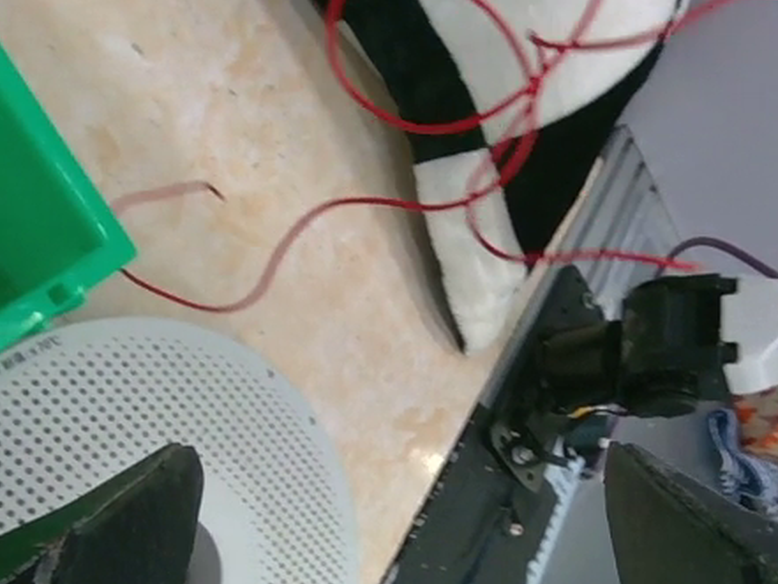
Prompt: how much left or right till im lined up with the spool at (240, 447)
A) right 65 mm
B) left 65 mm
Response: B) left 65 mm

Prompt: How far must the end effector move forward until its tips are level with the spool at (240, 447)?
A) 28 mm
B) 51 mm
C) 166 mm
D) 92 mm
Response: D) 92 mm

